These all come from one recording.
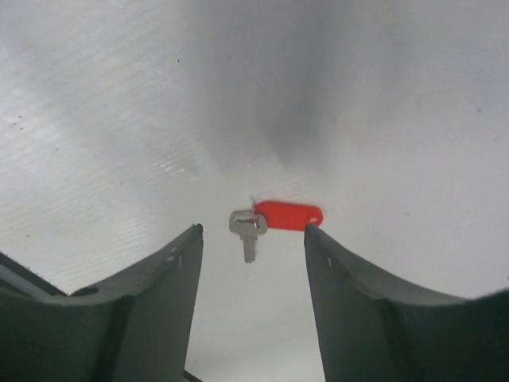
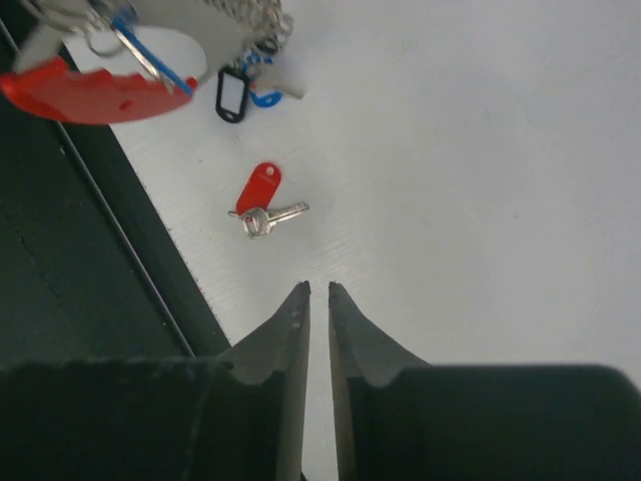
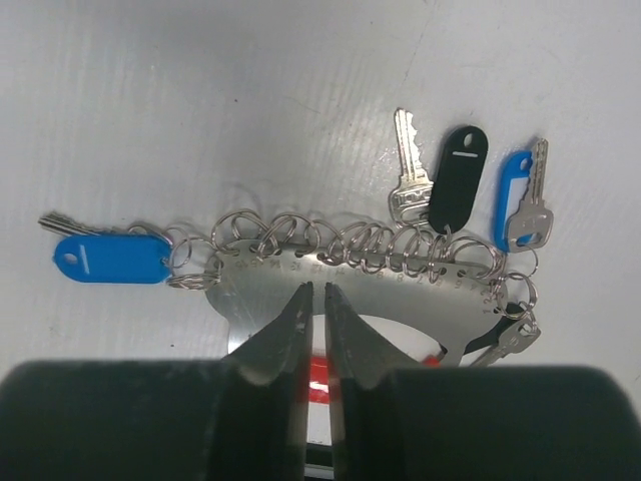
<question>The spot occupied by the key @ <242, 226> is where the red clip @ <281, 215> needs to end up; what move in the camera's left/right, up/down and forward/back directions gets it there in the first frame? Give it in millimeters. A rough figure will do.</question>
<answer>Left: 25 mm, then down: 8 mm, then forward: 7 mm</answer>
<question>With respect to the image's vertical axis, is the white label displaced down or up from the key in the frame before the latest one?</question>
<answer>Up</answer>
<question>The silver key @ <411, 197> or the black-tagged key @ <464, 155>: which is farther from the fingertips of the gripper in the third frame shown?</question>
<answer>The black-tagged key</answer>
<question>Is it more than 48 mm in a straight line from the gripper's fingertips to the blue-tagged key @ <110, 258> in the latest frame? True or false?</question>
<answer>True</answer>
